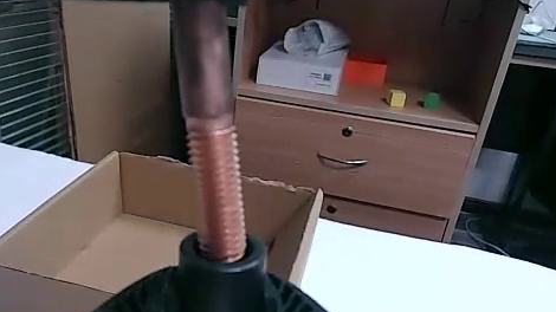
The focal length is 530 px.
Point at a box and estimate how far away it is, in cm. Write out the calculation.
Position in the image: (316, 75)
Opposite edges: (259, 62), (342, 73)
Span in the image = √((342 − 259)² + (73 − 62)²) = 84 px
Actual span ≈ 21.2 cm
Distance from the camera = focal length × actual span ÷ span in the image = 530 × 21.2 ÷ 84 = 133.8 cm
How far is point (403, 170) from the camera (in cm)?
126.6
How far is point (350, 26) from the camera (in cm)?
147.7
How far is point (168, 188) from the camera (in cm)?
41.5
